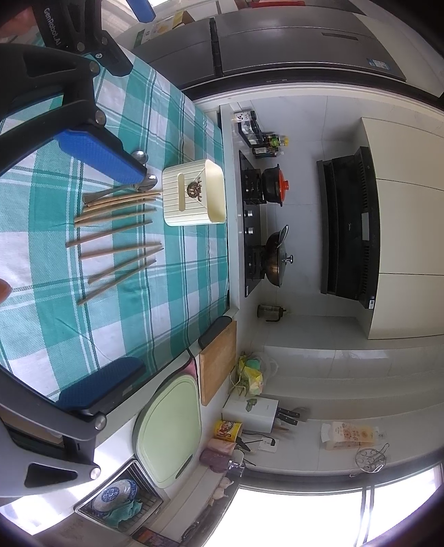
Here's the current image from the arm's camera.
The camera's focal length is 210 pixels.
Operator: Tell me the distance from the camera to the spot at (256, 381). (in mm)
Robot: The spot at (256, 381) sits about 827 millimeters away.
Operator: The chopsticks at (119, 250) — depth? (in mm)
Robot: I'd estimate 387 millimeters.
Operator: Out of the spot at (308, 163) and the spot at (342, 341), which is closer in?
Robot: The spot at (342, 341) is nearer the lens.
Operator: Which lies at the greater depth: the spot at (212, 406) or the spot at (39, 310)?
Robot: It would be the spot at (212, 406).
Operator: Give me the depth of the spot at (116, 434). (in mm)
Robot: The spot at (116, 434) sits about 275 millimeters away.
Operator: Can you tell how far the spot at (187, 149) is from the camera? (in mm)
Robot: I'd estimate 607 millimeters.
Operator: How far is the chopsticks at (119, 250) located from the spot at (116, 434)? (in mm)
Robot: Looks like 363 millimeters.
